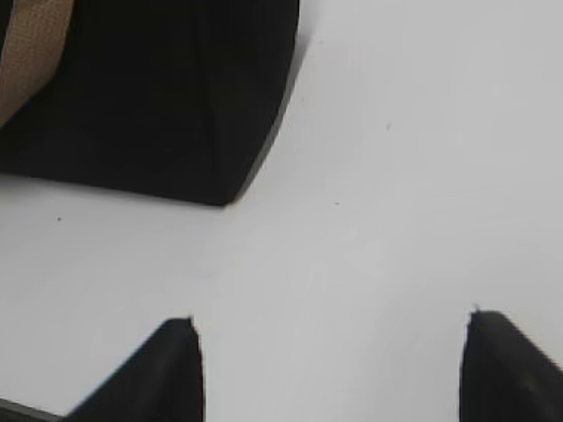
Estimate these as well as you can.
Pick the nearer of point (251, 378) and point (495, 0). point (251, 378)
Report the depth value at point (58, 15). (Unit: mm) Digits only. 346
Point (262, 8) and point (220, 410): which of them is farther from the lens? point (262, 8)
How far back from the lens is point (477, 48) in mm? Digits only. 489
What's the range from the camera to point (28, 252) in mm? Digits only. 402
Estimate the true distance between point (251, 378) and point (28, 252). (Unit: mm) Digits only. 141
